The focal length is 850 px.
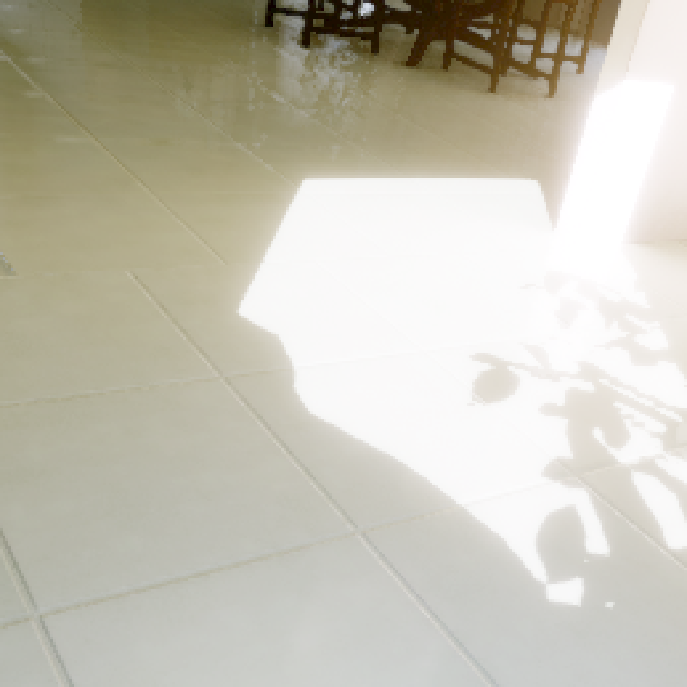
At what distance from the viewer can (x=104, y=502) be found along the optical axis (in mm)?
1339

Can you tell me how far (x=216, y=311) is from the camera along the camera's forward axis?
79.5 inches

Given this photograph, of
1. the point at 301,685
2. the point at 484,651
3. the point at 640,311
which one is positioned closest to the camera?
the point at 301,685

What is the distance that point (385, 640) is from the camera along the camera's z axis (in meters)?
1.14

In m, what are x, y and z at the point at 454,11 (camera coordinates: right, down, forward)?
(0.66, -1.78, 5.29)

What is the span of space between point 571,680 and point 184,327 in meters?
1.15

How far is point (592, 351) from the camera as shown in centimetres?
216

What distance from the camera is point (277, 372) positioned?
1.80 metres

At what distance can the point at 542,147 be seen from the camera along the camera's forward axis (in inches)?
162

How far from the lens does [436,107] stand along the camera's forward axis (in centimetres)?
444

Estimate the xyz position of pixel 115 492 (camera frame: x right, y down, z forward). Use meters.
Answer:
(-0.36, 0.24, 1.37)

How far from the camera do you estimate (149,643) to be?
3.55 ft

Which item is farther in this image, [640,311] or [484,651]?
[640,311]

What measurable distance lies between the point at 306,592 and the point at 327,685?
180 mm

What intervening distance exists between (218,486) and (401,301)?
0.96 m

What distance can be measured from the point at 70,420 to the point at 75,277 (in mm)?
607

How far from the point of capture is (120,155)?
2.91m

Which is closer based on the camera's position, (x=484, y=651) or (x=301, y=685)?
(x=301, y=685)

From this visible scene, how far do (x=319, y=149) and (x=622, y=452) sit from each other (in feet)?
6.56

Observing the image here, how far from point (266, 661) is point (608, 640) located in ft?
1.71

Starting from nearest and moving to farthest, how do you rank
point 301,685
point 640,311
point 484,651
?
point 301,685 < point 484,651 < point 640,311

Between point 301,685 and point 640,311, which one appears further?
point 640,311

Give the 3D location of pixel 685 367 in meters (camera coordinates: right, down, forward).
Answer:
(0.89, 0.07, 2.16)
